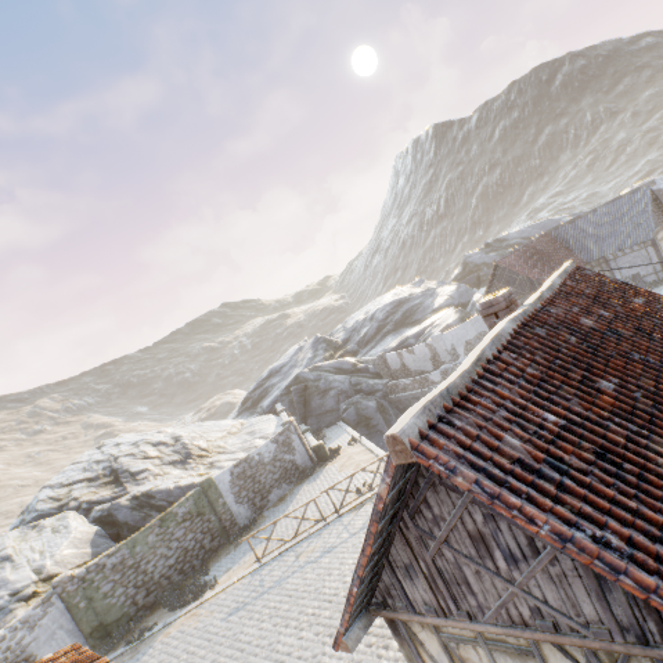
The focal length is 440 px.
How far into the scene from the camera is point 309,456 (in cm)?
2610

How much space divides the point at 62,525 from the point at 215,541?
707 cm

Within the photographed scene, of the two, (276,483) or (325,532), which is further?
(276,483)

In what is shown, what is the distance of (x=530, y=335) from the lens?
20.5 ft

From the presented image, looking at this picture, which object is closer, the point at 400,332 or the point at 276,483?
the point at 276,483

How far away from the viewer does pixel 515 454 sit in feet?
13.5

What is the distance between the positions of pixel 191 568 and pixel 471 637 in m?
17.8

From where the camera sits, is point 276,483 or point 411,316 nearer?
point 276,483

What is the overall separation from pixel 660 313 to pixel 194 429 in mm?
36377

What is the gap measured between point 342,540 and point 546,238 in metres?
26.7

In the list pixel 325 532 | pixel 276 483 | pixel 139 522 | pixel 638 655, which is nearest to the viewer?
pixel 638 655

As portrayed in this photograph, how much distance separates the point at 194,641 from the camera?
1461cm

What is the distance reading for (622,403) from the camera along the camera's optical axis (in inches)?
203

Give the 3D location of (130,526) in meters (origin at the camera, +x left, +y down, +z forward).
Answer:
(9.47, 9.44, 22.07)

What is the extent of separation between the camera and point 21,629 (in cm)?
1613

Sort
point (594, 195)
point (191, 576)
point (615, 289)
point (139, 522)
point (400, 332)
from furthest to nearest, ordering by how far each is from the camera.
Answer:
point (594, 195) > point (400, 332) > point (139, 522) > point (191, 576) > point (615, 289)

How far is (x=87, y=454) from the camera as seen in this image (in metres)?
32.7

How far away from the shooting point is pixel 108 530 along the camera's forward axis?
2229 cm

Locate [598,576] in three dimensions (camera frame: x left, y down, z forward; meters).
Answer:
(-2.63, 2.41, 4.01)

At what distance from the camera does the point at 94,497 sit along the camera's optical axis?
84.7ft

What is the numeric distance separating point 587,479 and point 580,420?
0.97 meters

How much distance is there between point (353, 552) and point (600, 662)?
11.0 metres

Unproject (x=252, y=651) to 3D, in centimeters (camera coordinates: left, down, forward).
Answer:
(215, 905, 1247)
